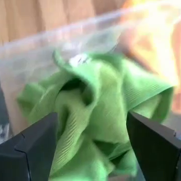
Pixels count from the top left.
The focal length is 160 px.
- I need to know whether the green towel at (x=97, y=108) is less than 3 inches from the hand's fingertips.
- Yes
